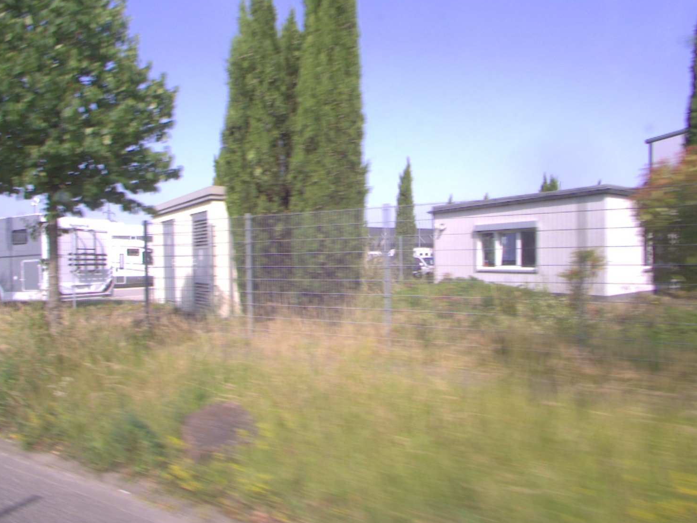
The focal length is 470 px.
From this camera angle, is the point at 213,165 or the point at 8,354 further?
the point at 213,165

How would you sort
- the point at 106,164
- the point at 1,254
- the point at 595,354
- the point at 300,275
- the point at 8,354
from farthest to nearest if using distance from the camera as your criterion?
the point at 1,254 > the point at 300,275 > the point at 595,354 > the point at 106,164 > the point at 8,354

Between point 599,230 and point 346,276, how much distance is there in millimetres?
7839

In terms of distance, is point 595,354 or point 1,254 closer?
point 595,354

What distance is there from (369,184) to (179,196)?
5.23 metres

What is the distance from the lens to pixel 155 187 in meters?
5.80

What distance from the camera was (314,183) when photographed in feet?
26.2

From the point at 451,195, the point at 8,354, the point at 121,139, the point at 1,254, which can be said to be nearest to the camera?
the point at 8,354

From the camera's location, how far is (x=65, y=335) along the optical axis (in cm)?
544

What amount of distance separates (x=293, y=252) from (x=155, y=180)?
4.23 meters

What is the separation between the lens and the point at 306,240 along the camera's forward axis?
8.04 metres

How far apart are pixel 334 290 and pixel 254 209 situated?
2029 mm

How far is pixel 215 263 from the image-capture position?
976 centimetres

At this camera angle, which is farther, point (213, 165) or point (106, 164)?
point (213, 165)

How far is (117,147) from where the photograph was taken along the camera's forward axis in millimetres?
5754

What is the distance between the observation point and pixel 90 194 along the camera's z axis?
17.2 feet

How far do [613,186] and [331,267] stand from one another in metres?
8.58

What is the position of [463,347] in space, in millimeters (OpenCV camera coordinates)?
(1508, 1081, 6077)

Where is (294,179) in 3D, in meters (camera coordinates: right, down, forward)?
(-0.94, -1.39, 8.22)

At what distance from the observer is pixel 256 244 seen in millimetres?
8376

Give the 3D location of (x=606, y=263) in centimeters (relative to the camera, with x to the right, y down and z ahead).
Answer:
(660, 4, 1186)

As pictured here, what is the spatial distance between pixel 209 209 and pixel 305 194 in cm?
293

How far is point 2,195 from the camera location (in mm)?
5313
